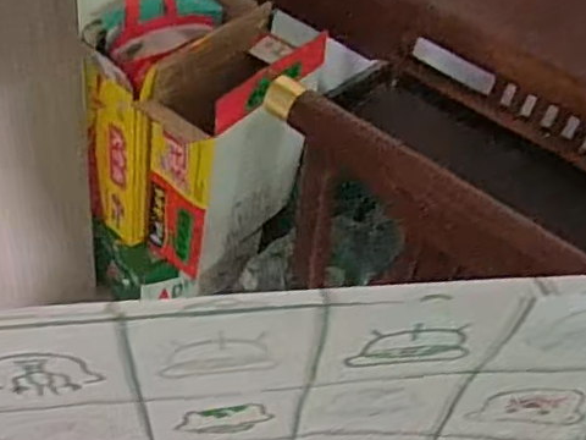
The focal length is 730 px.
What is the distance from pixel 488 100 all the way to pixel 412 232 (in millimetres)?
705

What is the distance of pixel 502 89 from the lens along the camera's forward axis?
131.1 cm

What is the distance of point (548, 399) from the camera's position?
1.229ft

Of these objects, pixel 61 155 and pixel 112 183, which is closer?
pixel 61 155

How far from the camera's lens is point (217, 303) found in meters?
0.25

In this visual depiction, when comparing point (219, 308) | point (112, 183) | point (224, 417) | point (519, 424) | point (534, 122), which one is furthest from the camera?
point (112, 183)

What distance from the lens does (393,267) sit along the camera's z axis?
2.370 ft

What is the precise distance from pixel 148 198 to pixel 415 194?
835 millimetres

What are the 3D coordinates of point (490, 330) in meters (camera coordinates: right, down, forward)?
(0.076, 0.044, 0.300)

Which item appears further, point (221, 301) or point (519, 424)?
point (519, 424)

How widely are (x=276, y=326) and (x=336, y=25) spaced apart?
131.1 cm

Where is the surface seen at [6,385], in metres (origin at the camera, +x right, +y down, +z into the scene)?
(-0.118, 0.068, 0.288)

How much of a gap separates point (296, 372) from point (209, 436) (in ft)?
0.30

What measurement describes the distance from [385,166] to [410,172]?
0.089 ft

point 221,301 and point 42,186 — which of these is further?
point 42,186

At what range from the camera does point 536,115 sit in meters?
1.25

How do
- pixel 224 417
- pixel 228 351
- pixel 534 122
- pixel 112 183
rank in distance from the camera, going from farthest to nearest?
pixel 112 183 → pixel 534 122 → pixel 224 417 → pixel 228 351

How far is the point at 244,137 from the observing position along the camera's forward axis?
4.247ft

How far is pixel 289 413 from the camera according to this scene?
0.37m

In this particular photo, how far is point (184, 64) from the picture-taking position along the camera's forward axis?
1.24 meters

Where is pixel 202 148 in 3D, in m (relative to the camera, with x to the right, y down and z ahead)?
(-0.157, -0.123, 1.258)

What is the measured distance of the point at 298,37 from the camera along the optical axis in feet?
5.08

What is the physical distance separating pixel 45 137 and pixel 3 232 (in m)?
0.20
